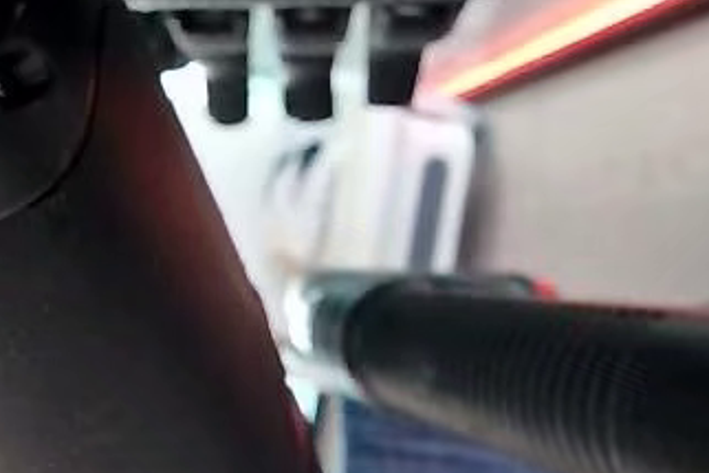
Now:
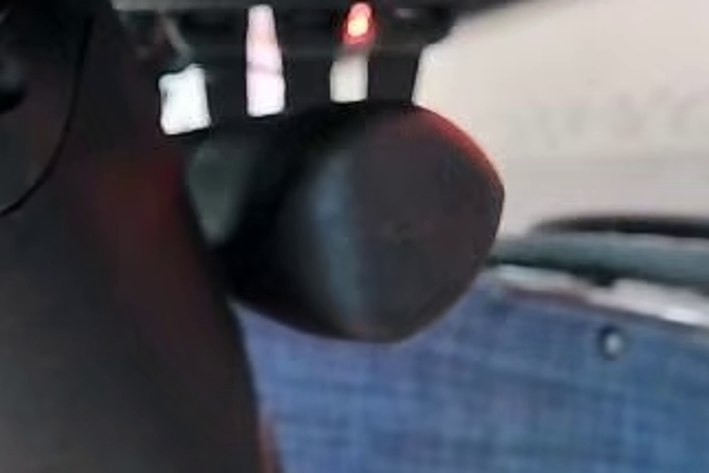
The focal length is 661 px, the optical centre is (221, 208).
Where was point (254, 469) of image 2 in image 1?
on the gripper
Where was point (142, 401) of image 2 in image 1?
on the gripper
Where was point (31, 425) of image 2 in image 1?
on the gripper
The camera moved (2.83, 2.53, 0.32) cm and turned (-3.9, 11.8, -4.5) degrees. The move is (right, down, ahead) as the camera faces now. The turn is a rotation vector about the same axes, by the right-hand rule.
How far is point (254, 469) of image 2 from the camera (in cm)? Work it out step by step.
Same point in image 1: it moves with the camera, so can't triangulate
Estimated depth ≈ 7.2 cm
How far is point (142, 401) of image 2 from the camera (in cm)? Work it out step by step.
Same point in image 1: it moves with the camera, so can't triangulate
Estimated depth ≈ 6.5 cm
